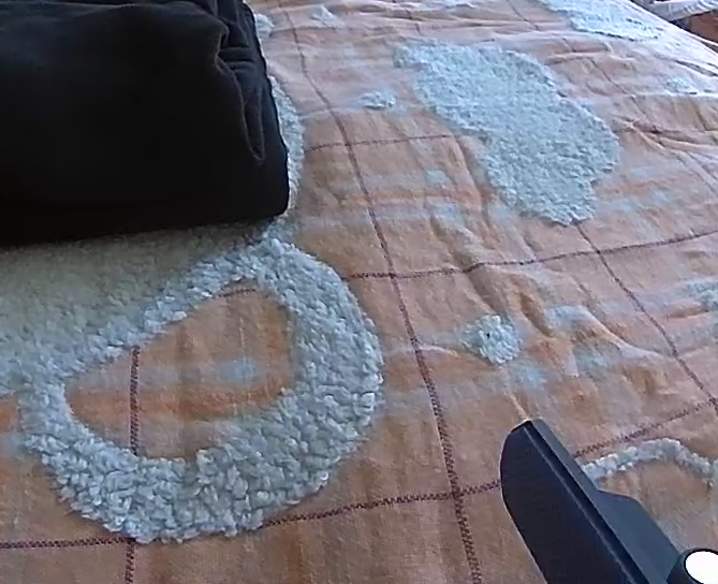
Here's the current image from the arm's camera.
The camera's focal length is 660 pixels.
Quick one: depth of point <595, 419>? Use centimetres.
16.7 cm.
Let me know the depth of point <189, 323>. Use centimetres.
18.9 cm.
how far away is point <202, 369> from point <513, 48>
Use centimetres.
28.4 cm.
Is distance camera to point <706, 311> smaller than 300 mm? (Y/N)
Y.
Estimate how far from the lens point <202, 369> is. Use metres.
0.178 m.
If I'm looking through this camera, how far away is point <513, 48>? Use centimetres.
36.5 cm.
